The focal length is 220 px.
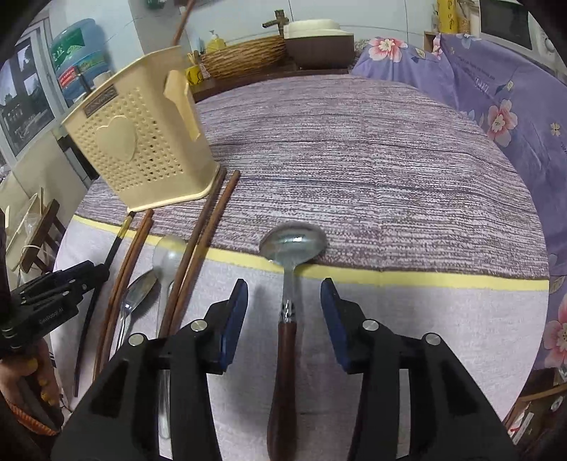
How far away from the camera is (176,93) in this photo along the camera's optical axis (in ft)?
0.492

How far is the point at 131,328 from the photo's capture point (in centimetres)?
13.3

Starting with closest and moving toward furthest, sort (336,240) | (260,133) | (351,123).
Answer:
1. (336,240)
2. (351,123)
3. (260,133)

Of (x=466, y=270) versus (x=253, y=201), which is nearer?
(x=466, y=270)

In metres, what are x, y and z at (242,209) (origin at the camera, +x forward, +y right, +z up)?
(0.194, -0.038, 0.018)

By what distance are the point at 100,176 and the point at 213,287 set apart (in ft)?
1.485

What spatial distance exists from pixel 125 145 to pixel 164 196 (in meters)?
0.076

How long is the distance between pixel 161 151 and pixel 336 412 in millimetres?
237

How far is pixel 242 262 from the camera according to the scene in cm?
15.8

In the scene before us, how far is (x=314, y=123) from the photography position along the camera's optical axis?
0.279 metres

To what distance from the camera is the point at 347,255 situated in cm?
14.6

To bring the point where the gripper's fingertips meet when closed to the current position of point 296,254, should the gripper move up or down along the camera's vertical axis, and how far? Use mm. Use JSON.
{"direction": "up", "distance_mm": 20}

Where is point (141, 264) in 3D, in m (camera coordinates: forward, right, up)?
(0.175, -0.136, -0.034)

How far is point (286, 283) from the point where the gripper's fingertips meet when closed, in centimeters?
0.7

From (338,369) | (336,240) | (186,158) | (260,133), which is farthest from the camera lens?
(260,133)

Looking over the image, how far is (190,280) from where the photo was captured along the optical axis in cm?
14.9

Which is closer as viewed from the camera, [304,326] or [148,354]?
[148,354]

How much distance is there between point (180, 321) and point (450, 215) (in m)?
0.228

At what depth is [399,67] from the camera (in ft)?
1.558

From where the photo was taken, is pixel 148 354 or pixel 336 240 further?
pixel 336 240

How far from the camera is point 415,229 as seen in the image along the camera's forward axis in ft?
0.475

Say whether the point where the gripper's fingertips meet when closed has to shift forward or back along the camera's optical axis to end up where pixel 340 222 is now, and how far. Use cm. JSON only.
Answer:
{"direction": "forward", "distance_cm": 3.6}

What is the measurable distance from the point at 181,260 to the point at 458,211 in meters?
0.234

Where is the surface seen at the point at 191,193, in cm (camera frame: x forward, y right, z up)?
(21.4, -9.8, 3.8)

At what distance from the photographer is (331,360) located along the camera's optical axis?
10.4 cm

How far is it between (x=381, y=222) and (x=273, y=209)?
91 mm

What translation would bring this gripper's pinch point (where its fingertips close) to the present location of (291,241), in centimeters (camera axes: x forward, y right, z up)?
(1.5, 0.3, 2.8)
